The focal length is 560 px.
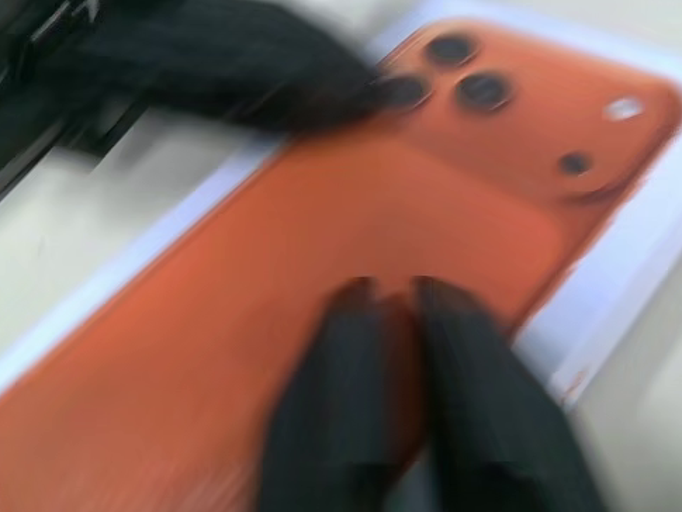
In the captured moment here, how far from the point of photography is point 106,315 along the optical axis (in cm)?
11.2

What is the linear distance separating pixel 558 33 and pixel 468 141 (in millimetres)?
39

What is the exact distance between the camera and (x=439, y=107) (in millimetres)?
126

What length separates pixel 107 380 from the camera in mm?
102

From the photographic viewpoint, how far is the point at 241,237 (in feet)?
0.381

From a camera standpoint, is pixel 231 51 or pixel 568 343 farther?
pixel 231 51

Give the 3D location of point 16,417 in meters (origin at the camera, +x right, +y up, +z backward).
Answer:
(-0.060, -0.030, -0.103)

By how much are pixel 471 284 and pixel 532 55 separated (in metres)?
0.063

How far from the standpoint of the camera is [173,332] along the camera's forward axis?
0.106 meters

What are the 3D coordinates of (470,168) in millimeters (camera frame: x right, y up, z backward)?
(27, 18, -114)

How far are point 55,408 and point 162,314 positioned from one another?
0.083 ft

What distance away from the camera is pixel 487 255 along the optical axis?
10.2 centimetres

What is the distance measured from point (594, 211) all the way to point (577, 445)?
0.179 feet

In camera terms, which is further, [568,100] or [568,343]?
[568,100]

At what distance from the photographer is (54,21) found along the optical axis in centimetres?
11.7

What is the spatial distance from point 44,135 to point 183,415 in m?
0.077

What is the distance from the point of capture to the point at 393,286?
10.2 cm

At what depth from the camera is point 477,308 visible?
80 millimetres

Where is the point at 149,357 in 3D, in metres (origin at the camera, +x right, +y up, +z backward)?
(-0.036, -0.019, -0.103)

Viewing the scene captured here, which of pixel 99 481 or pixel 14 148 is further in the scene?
pixel 14 148

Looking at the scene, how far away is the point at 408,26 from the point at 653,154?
2.74 inches
